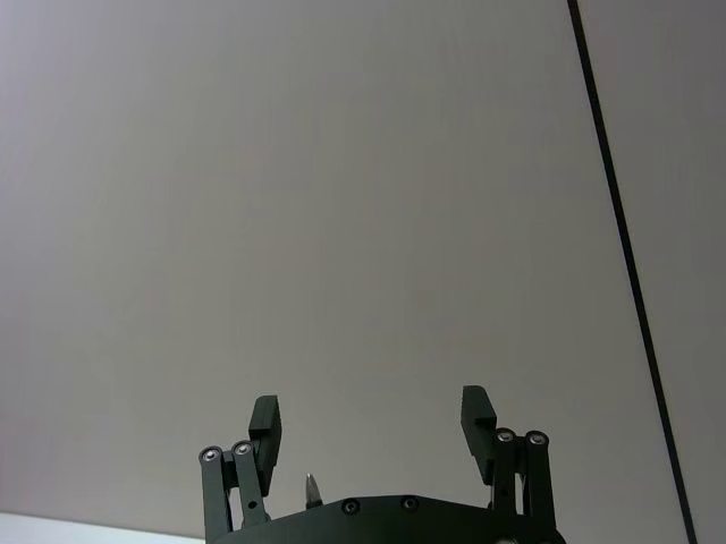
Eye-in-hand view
Input: Compute the norm of the vector from pixel <380, 411> to pixel <623, 440>. (in centimetres)
Output: 15.9cm
Input: What's the distance to pixel <701, 394> from the camera position, in centimetres?
Output: 24.0cm
Input: I'd like to know which is nearer the camera: pixel <380, 411> or pixel <533, 472>.
Output: pixel <533, 472>
Input: Compare the depth of pixel <361, 282> and pixel <666, 88>; which is closer to the camera?
Output: pixel <666, 88>
Input: Give me the depth of pixel <447, 281>. (in centimetres)
Output: 28.5cm
Input: If I drew a straight line from pixel <701, 394> to pixel <361, 282>, how long would it be, in centimetres?
Output: 20.7cm
Input: I'm checking: pixel <623, 440> further than 10cm from the camera? (yes/no)
Output: yes
Input: How much distance lies between pixel <666, 88> and pixel <533, 472>, point to point, in centimetres?
Output: 18.7cm
